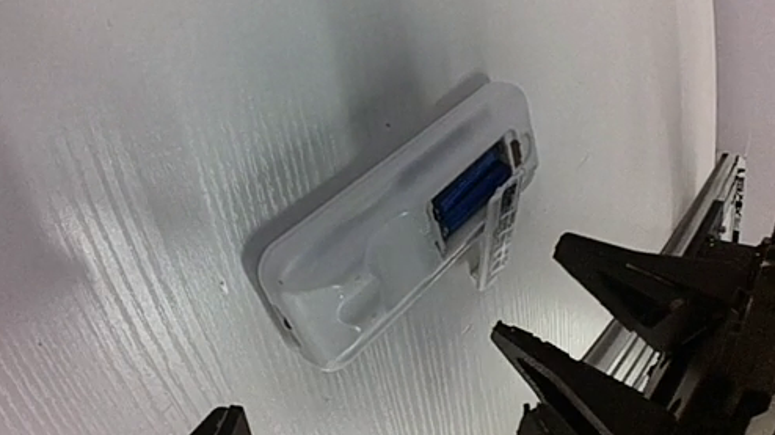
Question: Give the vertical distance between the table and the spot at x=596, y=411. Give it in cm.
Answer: 8.1 centimetres

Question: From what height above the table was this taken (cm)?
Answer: 13.7 centimetres

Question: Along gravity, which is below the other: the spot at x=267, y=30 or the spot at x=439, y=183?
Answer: The spot at x=267, y=30

